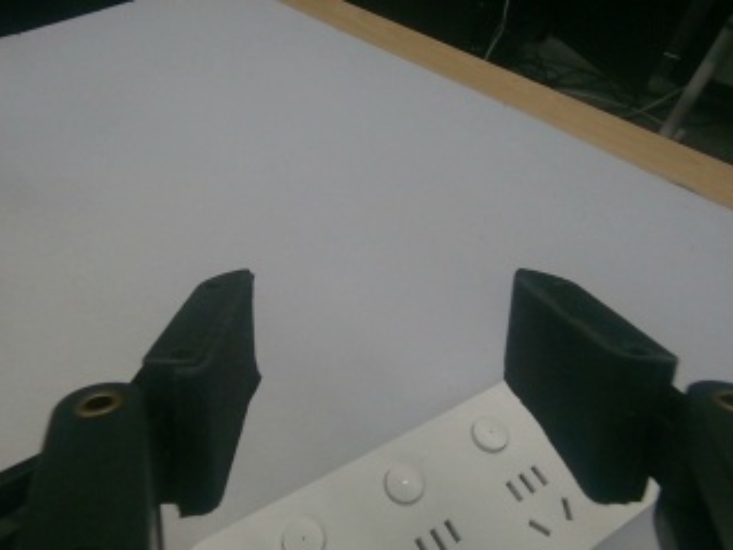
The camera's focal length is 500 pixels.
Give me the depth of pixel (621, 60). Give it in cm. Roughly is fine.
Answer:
About 168cm from the camera.
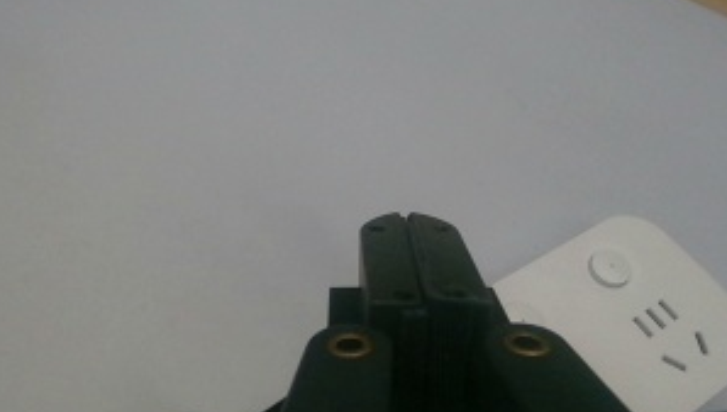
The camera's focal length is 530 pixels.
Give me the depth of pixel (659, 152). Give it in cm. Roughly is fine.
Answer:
About 27cm from the camera.
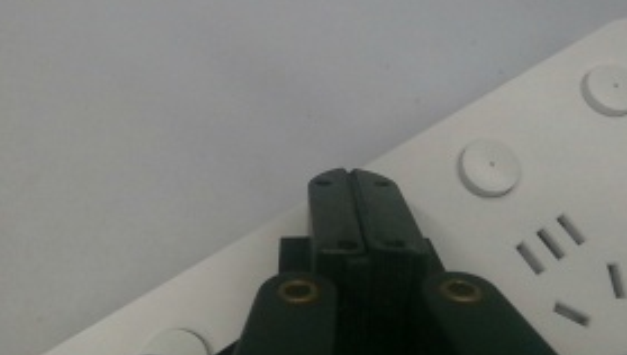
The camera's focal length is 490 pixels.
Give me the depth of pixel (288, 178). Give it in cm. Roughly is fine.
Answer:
About 15cm from the camera.
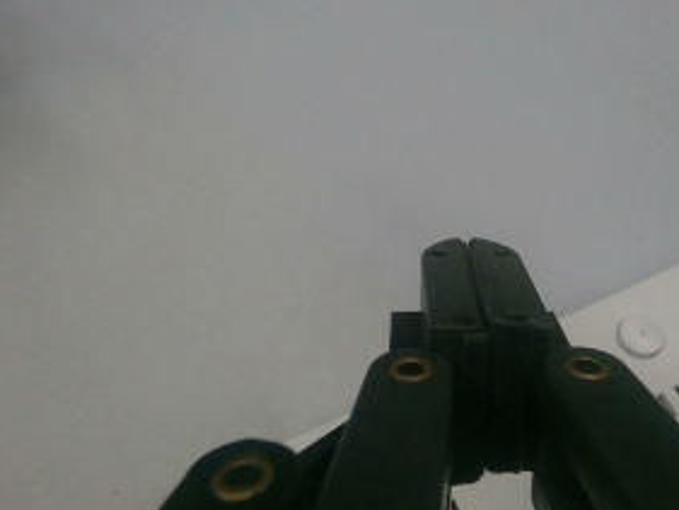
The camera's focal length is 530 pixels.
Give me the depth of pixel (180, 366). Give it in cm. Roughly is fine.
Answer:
About 22cm from the camera.
